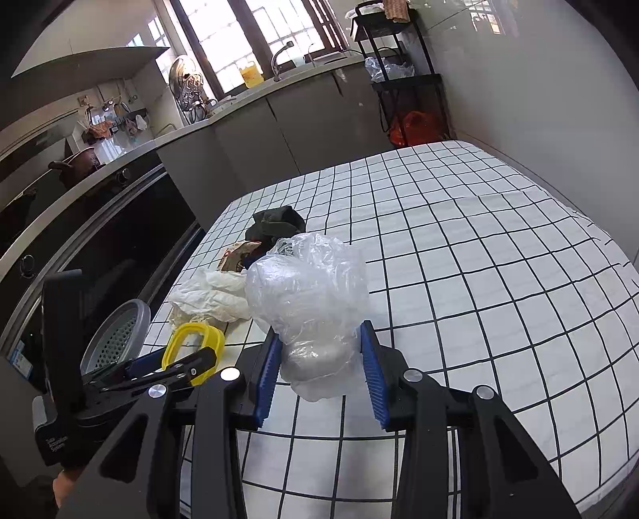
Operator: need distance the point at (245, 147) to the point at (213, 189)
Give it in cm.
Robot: about 32.8 centimeters
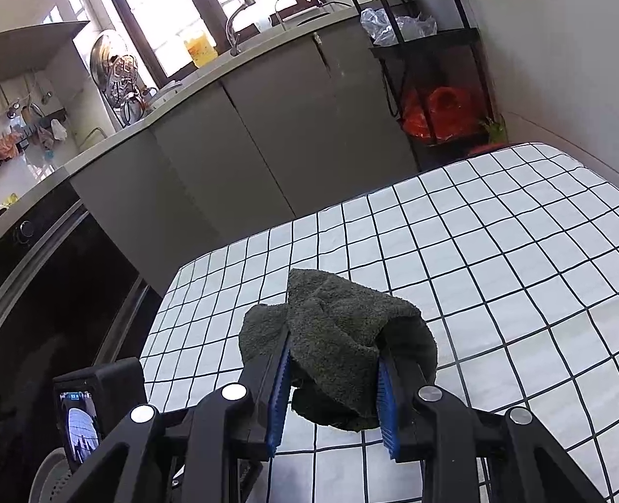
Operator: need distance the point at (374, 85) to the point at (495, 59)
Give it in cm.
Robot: about 49.0 centimeters
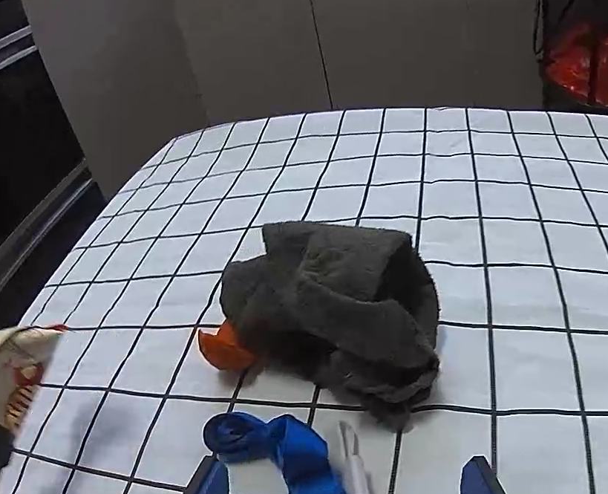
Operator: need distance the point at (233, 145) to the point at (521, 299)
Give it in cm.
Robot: about 32.6 centimeters
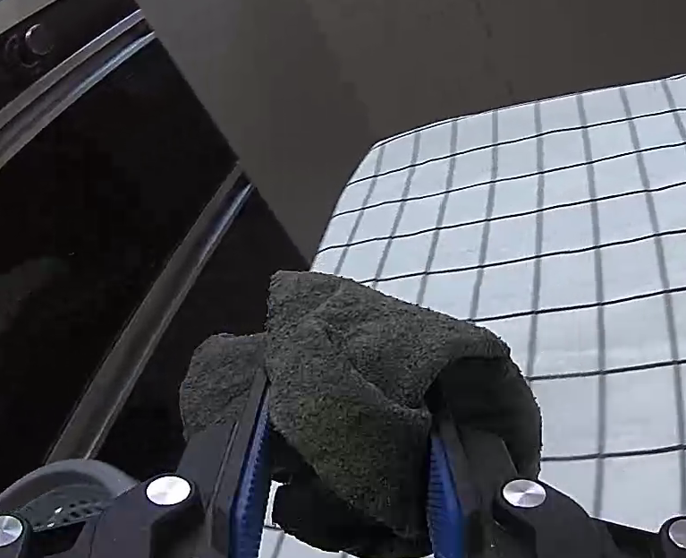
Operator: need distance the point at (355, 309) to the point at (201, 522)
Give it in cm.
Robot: about 5.8 centimeters
